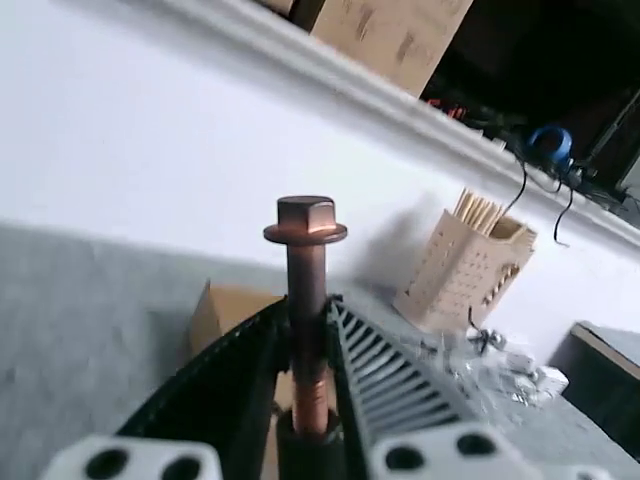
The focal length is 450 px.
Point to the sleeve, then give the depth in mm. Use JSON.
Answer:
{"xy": [305, 440], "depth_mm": 132}

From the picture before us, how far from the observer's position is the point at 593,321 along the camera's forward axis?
3.794 ft

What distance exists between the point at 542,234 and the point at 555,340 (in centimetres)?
37.7

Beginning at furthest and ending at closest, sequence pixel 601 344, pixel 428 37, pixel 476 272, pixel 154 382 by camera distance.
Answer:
1. pixel 601 344
2. pixel 476 272
3. pixel 428 37
4. pixel 154 382

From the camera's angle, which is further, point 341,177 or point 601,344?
point 601,344

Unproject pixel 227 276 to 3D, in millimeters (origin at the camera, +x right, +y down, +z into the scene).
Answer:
(-105, 40, 509)

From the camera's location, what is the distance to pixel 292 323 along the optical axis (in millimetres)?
126

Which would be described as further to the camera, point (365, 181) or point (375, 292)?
point (375, 292)

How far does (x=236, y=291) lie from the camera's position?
379mm

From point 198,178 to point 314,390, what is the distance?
1.283 feet

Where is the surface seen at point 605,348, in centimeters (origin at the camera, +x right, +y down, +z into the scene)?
(64.8, 24.4, 103.0)

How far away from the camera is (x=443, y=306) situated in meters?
0.641

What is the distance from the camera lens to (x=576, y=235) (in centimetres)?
91.0

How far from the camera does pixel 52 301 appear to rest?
13.46 inches

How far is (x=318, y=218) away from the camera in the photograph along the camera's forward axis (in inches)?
4.65

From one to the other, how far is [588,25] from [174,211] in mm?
1012

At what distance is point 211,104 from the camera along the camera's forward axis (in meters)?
0.454

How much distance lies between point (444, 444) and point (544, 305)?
3.350 feet
